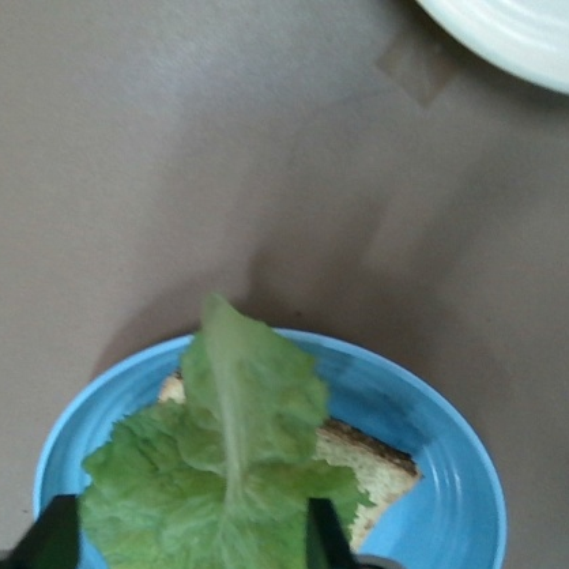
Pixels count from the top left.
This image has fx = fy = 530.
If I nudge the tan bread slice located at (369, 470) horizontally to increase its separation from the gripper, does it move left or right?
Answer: right
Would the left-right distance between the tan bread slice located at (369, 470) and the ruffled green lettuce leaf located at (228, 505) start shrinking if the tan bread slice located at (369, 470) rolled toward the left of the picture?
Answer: yes
